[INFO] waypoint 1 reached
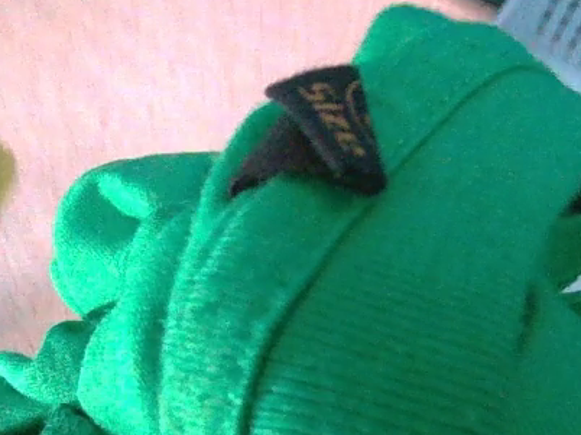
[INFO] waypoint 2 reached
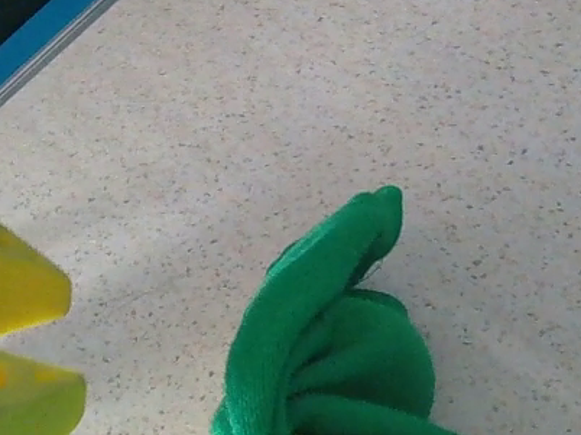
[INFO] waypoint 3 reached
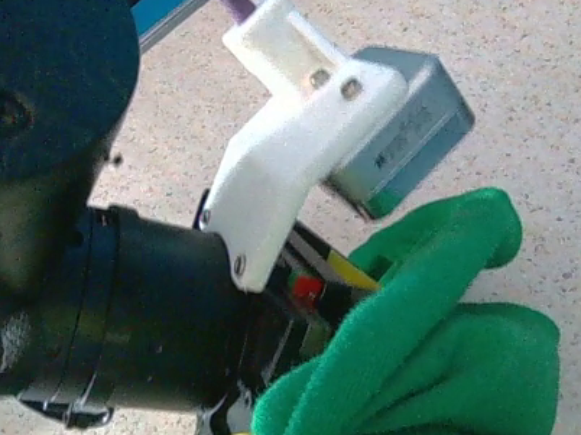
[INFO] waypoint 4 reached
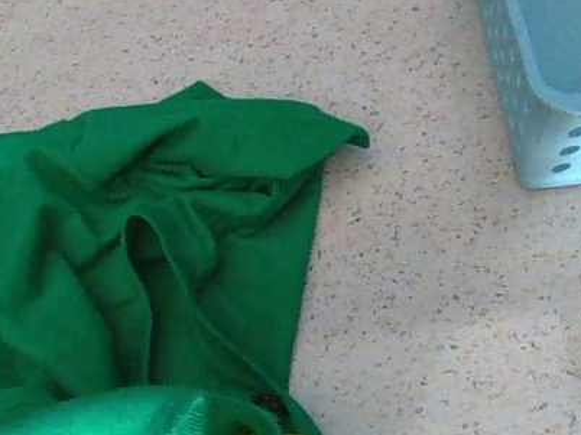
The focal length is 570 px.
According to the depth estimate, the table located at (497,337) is 26 cm from the camera.
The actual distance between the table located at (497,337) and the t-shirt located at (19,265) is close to 25 cm.
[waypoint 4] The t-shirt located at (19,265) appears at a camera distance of 31 cm.
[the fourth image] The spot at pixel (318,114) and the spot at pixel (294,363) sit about 13 cm from each other.
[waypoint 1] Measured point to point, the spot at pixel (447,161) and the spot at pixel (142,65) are 47 cm apart.
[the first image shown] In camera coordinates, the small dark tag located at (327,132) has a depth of 7 cm.
